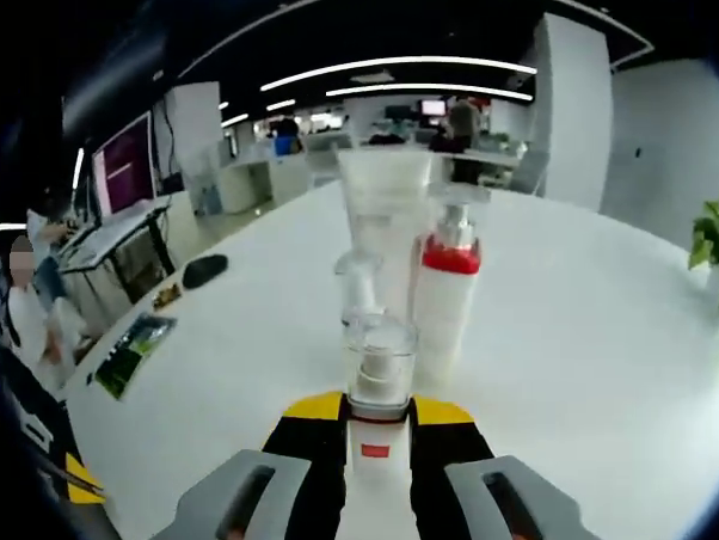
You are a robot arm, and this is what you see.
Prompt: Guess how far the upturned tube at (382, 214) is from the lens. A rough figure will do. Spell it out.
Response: sixteen centimetres

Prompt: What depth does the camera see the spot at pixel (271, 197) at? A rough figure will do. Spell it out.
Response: three hundred forty-four centimetres

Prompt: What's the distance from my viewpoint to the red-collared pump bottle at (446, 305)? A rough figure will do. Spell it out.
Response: sixteen centimetres

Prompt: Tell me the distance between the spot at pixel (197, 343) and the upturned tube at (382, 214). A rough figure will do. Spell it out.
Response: twenty-eight centimetres

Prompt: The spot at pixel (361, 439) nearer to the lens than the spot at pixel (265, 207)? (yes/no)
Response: yes

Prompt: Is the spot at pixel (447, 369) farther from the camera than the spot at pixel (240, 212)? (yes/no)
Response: no

